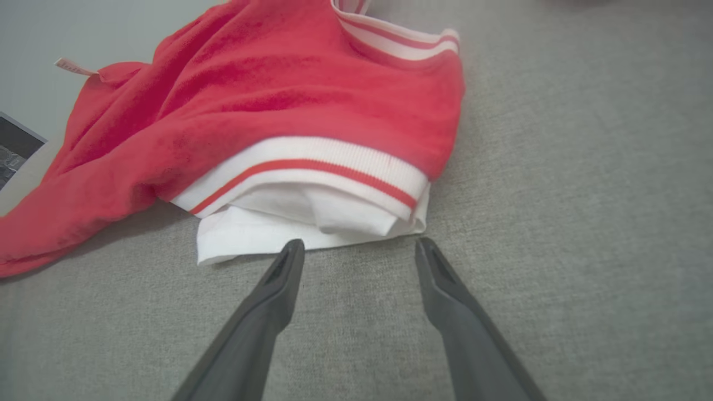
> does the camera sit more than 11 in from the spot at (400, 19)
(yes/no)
No.
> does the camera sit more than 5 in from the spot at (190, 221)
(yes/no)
Yes.
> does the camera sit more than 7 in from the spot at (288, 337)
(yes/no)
No.
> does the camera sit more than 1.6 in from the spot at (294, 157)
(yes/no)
Yes.
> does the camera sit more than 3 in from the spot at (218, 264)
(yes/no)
Yes.
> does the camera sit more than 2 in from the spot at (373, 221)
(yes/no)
Yes.
